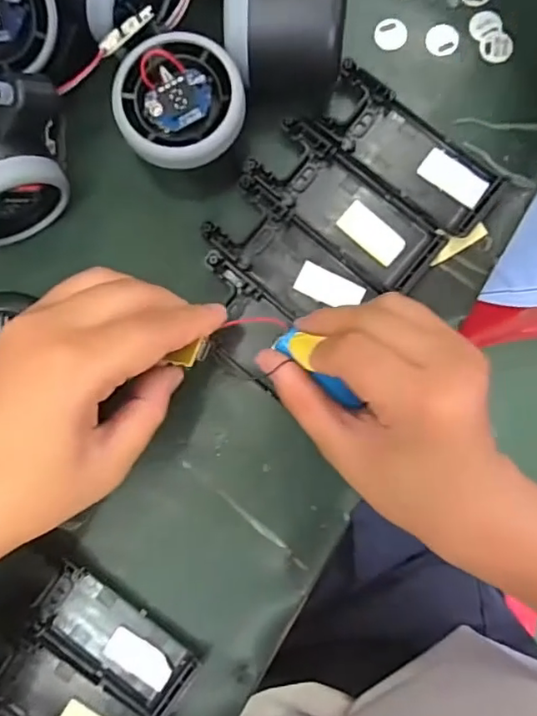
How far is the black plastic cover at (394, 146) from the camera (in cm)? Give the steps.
Opposite edges: (338, 88), (492, 205)
Real span ≈ 9.9 cm
Apparent span = √((492 - 338)² + (205 - 88)²) = 193 px
Focal length ≈ 570 px
Distance from the camera = focal length · real span / apparent span = 570 · 9.9 / 193 = 29.2 cm
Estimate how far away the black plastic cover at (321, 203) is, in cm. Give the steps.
Opposite edges: (284, 126), (432, 260)
Real span ≈ 10.1 cm
Apparent span = √((432 - 284)² + (260 - 126)²) = 200 px
Distance from the camera = focal length · real span / apparent span = 570 · 10.1 / 200 = 28.8 cm
